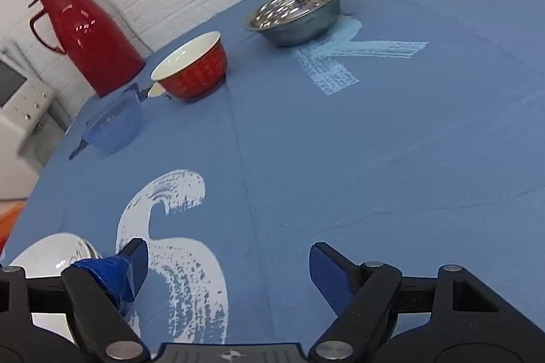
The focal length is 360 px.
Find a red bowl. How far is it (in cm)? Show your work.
Position in the image: (199, 63)
Edges: (163, 87), (224, 51)
Apparent size = √((224 − 163)² + (87 − 51)²) = 71 px
Physical size ≈ 9.1 cm
Distance from the camera = focal length × physical size / apparent size = 360 × 9.1 / 71 = 46.1 cm
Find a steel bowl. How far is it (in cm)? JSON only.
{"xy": [303, 22], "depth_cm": 39.0}
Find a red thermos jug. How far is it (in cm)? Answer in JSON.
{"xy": [95, 44], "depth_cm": 73.0}
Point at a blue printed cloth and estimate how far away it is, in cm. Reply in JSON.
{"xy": [418, 139], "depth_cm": 22.5}
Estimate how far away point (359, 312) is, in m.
0.069
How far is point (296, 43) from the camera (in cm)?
42.6
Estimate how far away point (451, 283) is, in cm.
7.4
